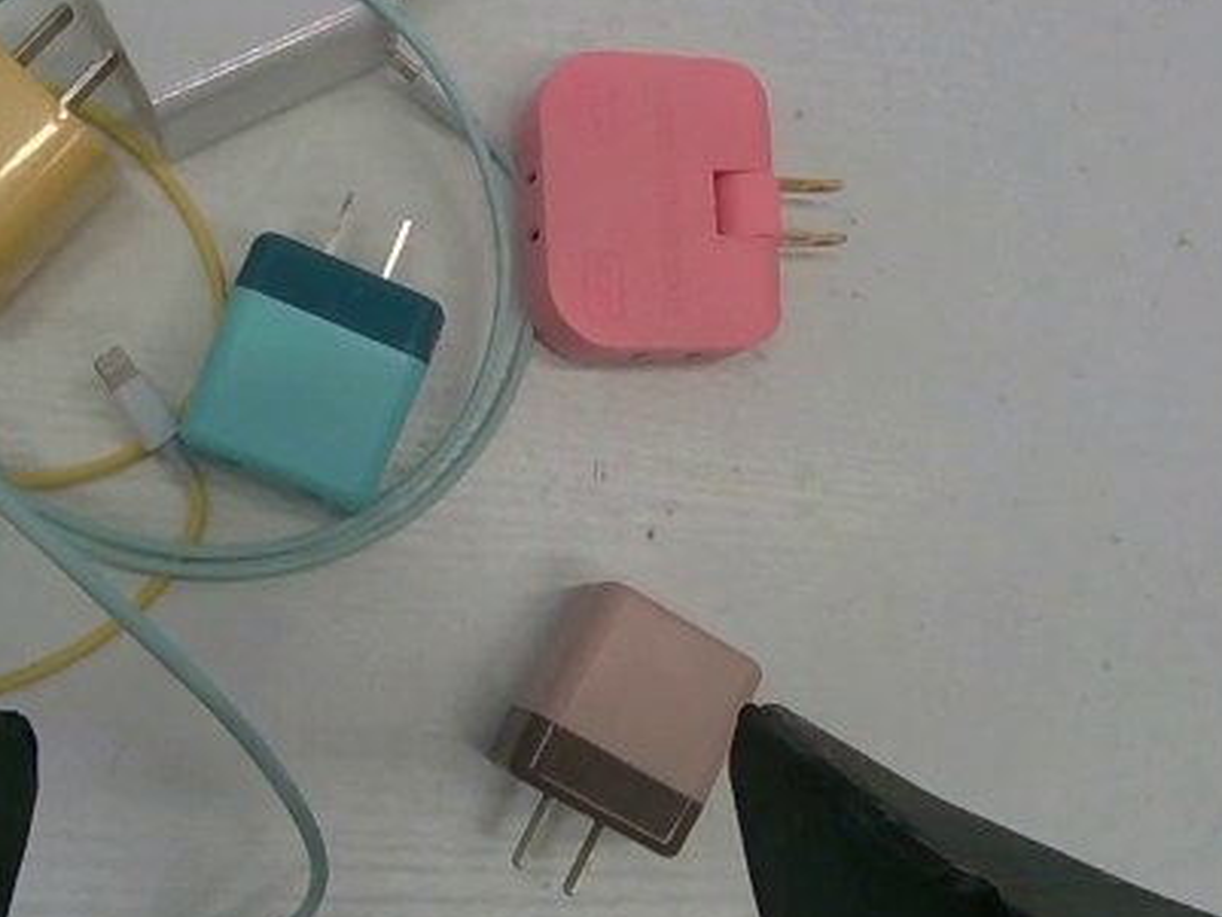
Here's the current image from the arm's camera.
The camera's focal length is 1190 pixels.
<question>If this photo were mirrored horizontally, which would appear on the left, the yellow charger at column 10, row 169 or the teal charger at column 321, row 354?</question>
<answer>the teal charger</answer>
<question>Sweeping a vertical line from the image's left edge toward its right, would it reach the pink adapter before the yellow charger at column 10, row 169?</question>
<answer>no</answer>
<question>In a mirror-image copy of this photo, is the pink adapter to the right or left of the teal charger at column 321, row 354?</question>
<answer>left</answer>
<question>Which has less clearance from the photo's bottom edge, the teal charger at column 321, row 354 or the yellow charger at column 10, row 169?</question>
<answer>the teal charger</answer>
